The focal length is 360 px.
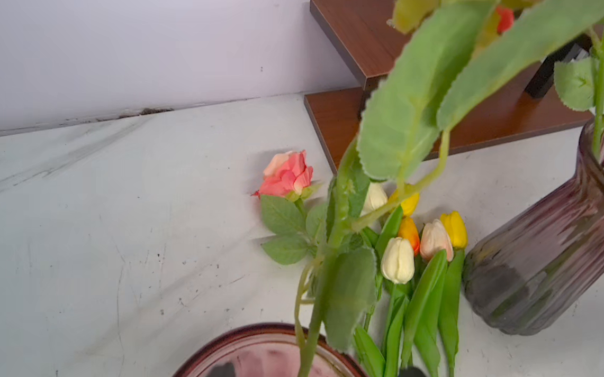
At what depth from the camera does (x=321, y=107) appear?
544mm

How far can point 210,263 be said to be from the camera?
1.343 feet

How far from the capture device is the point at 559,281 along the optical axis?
0.295 meters

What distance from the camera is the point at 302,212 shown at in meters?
0.433

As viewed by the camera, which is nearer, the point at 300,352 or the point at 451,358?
the point at 300,352

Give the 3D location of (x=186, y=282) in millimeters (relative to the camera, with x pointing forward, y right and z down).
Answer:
(396, -124, 95)

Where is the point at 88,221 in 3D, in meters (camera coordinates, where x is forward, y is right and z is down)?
(0.431, -0.247, 0.036)

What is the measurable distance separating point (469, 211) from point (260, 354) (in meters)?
0.399

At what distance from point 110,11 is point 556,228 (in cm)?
50.3

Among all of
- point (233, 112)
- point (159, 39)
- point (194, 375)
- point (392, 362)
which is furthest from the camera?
point (233, 112)

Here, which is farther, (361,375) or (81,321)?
(81,321)

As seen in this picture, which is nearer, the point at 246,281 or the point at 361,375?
the point at 361,375

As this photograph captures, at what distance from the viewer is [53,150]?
1.591 feet

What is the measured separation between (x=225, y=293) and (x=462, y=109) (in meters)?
0.353

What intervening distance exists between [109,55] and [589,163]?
0.514 meters

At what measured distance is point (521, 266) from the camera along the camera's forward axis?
0.322 meters

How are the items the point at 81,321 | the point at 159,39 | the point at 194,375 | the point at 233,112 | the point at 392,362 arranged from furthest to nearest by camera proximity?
the point at 233,112, the point at 159,39, the point at 81,321, the point at 392,362, the point at 194,375

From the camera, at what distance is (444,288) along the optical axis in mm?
390

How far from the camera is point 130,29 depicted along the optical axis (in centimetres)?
44.3

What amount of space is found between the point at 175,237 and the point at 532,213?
375mm

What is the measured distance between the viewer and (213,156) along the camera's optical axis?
497mm

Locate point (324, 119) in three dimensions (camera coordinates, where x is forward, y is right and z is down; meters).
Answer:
(0.531, 0.035, -0.096)

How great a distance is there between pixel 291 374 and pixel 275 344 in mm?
14
